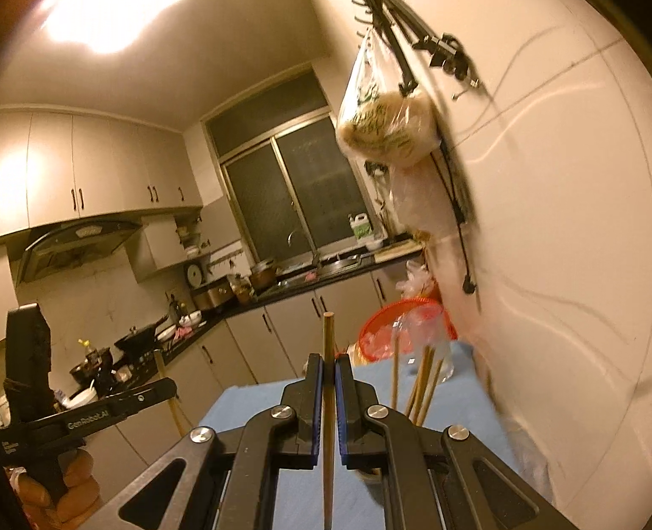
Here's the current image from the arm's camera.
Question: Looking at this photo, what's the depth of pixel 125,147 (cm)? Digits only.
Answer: 133.7

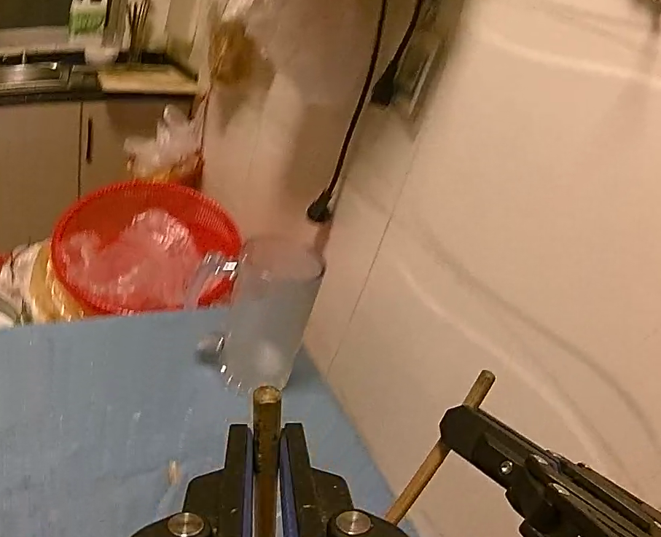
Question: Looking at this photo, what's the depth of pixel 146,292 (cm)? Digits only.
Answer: 60.3

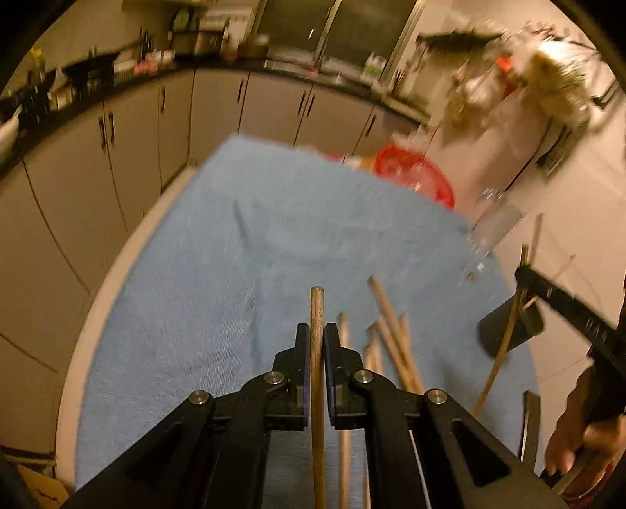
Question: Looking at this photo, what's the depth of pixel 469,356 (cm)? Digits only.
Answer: 27.5

